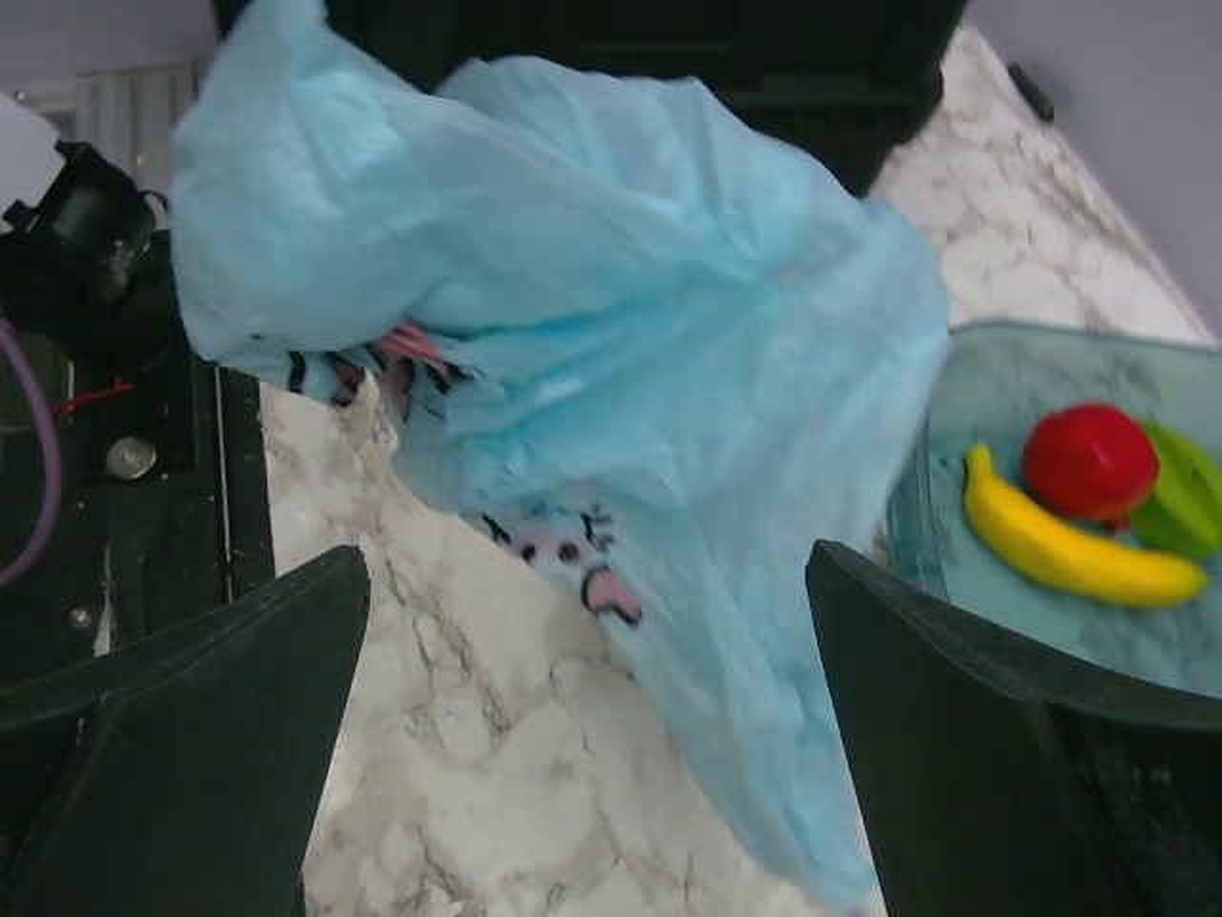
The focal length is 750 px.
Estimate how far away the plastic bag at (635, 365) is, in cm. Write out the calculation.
Real size ≈ 15.2 cm
Edge pixels: (486, 530), (817, 165)
Size in the image = sqrt((817 - 486)^2 + (530 - 165)^2) = 493 px
Depth = focal length * real size / size in the image = 750 * 15.2 / 493 = 23.1 cm
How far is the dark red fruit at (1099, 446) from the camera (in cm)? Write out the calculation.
Real size ≈ 7.3 cm
Edge pixels: (1065, 515), (1118, 409)
Size in the image = sqrt((1118 - 1065)^2 + (515 - 409)^2) = 119 px
Depth = focal length * real size / size in the image = 750 * 7.3 / 119 = 46.0 cm
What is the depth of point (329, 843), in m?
0.389
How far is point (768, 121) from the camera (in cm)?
49.8
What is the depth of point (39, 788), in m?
0.064
